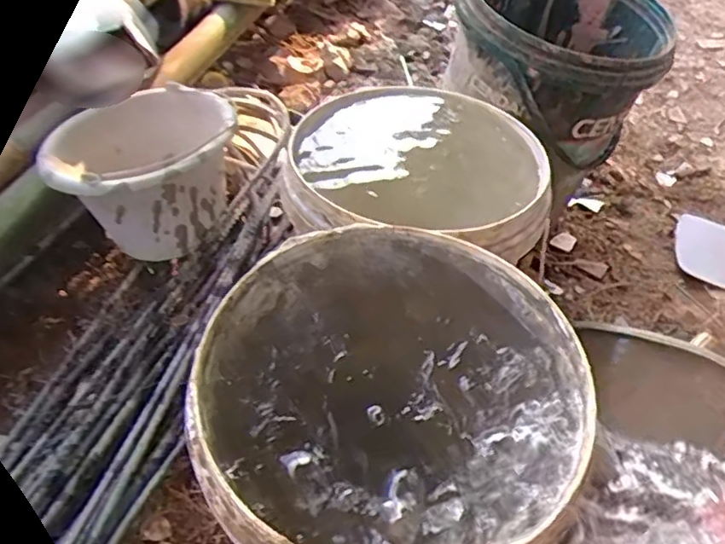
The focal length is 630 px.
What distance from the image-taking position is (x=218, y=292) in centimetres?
85.9

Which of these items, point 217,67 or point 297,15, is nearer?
point 217,67

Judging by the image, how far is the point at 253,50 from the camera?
54.38 inches

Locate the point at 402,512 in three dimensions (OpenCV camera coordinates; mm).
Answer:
(29, 176, 462)

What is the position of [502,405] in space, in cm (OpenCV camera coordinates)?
(11.1, 10.6, 49.7)

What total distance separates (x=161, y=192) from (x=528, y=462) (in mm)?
545

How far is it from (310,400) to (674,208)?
3.148 ft

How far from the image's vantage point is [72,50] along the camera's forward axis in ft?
3.34

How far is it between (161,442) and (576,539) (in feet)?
1.70

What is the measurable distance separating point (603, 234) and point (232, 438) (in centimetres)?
85.8

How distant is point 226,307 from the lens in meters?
0.52

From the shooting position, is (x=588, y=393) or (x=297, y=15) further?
(x=297, y=15)

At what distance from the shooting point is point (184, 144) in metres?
0.96

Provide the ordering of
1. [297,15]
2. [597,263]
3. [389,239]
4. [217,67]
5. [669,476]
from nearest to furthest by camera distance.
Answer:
1. [669,476]
2. [389,239]
3. [597,263]
4. [217,67]
5. [297,15]

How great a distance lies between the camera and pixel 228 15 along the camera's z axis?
3.855 feet

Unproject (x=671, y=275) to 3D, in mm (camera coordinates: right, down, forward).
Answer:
(527, 7, 1072)

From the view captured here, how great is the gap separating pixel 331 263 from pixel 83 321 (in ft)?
1.66

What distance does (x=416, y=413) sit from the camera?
1.670 ft

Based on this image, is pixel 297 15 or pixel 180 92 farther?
pixel 297 15

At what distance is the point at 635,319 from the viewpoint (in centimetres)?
99.8

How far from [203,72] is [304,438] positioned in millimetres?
894

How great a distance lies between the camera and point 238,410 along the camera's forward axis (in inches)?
19.36

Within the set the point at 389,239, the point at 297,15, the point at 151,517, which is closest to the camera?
the point at 389,239
